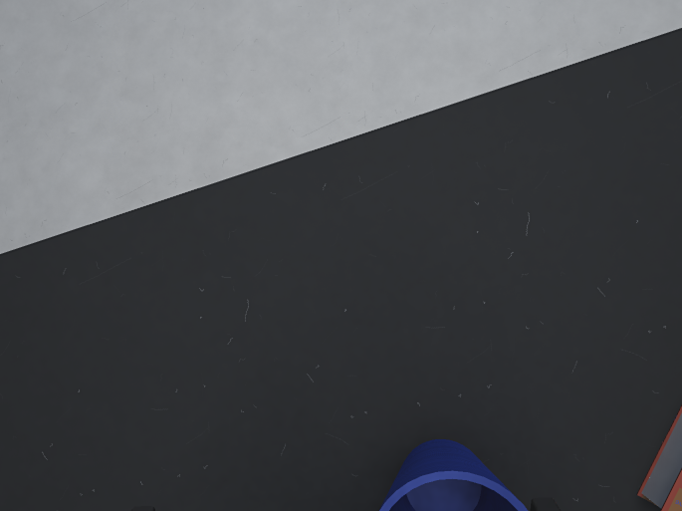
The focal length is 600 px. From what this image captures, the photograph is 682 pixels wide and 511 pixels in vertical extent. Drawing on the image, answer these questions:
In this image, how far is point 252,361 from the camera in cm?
35.5

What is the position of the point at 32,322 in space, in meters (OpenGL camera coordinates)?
(-0.192, -0.042, -0.374)

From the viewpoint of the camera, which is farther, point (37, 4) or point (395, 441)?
point (37, 4)

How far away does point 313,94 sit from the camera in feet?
3.71

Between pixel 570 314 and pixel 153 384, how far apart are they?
24.6 cm

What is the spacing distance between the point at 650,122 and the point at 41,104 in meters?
1.18

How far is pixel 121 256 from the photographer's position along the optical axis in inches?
14.59

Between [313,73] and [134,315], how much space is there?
0.86 metres

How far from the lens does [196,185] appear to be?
114.1cm

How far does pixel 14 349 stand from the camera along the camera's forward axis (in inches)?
14.71

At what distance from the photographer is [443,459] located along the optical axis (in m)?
0.26

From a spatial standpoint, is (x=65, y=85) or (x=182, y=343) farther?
(x=65, y=85)

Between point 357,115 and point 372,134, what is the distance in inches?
30.72

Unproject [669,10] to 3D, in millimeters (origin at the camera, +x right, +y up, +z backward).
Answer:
(580, 432, -1065)

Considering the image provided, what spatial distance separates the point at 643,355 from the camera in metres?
0.33

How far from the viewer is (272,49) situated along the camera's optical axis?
1.15 meters

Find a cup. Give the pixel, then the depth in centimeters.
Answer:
(448, 494), 33.0 centimeters

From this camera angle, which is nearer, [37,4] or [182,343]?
[182,343]
